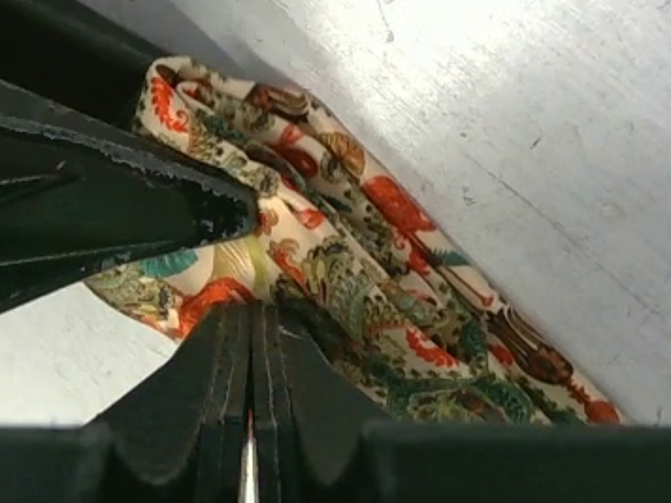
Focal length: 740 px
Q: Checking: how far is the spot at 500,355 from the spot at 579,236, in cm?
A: 2.7 cm
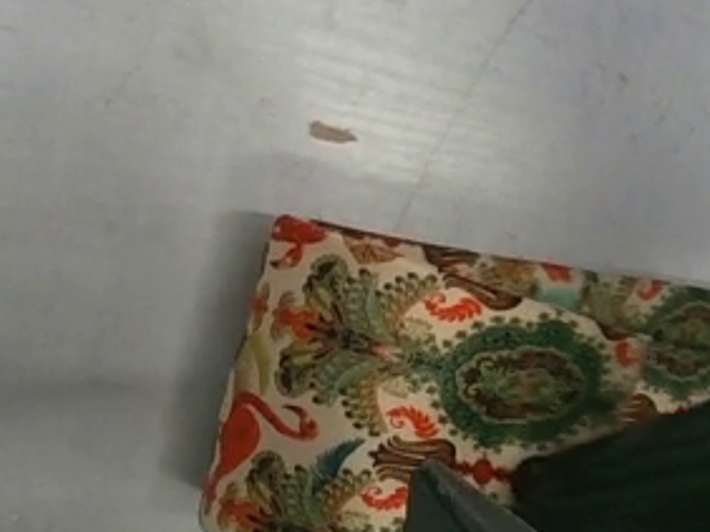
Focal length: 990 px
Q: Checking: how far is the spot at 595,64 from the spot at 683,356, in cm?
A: 7.8 cm
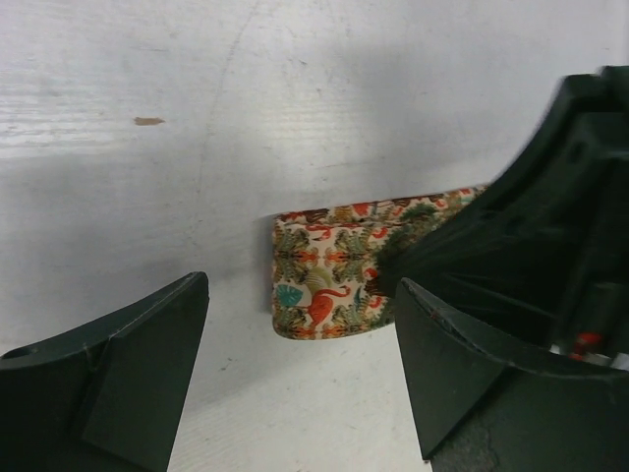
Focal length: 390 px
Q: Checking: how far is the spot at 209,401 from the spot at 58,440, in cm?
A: 15.3 cm
